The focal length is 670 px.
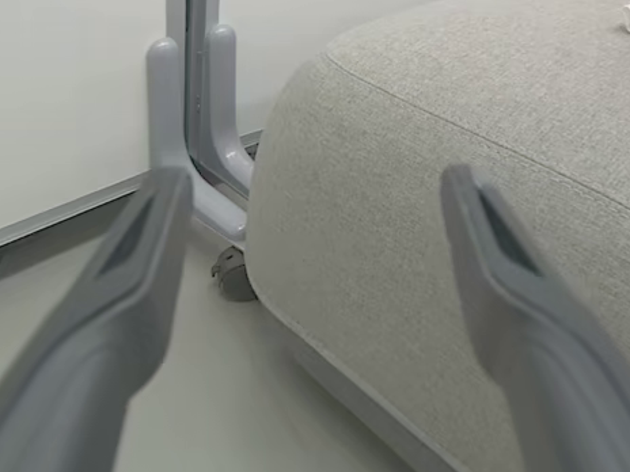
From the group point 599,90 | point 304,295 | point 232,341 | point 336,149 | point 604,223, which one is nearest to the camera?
point 604,223

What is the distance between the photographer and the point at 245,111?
0.86m

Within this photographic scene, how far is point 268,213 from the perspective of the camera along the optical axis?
536 millimetres

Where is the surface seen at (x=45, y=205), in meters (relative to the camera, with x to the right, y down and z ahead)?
(-0.284, -0.034, 0.711)

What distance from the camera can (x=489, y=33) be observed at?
0.47 metres

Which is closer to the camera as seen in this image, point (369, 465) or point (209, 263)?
point (369, 465)

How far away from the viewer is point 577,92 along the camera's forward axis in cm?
39.9

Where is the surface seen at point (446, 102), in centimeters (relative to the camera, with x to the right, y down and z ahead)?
(8.4, -8.6, 41.6)

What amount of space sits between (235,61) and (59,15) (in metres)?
0.23

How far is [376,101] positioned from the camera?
0.44 m

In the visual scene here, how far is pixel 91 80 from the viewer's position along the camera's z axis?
668 mm

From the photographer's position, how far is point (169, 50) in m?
0.71

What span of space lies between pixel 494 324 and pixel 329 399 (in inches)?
23.41

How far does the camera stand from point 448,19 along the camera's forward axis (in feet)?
1.64

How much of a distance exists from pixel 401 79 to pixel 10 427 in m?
0.40

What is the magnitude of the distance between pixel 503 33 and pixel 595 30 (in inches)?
2.81

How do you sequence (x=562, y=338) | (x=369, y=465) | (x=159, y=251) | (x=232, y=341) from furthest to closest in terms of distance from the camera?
(x=232, y=341) → (x=369, y=465) → (x=159, y=251) → (x=562, y=338)

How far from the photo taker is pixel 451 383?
1.439 feet

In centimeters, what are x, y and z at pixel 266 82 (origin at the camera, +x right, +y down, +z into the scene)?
(-6.3, -20.3, 85.5)

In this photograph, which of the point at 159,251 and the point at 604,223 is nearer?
the point at 159,251

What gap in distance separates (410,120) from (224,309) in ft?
1.26

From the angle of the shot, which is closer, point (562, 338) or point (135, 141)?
point (562, 338)

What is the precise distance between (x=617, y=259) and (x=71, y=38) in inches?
20.68
